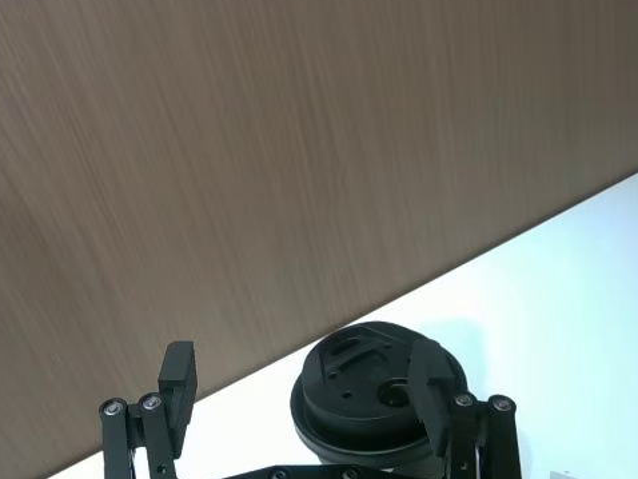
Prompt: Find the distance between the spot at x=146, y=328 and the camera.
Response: Its depth is about 15.9 inches.

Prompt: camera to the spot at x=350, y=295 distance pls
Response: Estimated at 19.3 inches.

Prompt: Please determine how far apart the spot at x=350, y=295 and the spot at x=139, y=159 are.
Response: My estimate is 9.0 inches.

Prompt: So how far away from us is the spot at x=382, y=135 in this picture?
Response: Its depth is about 18.2 inches.

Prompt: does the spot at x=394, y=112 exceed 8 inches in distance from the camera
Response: Yep.

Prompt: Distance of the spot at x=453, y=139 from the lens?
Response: About 19.7 inches from the camera.

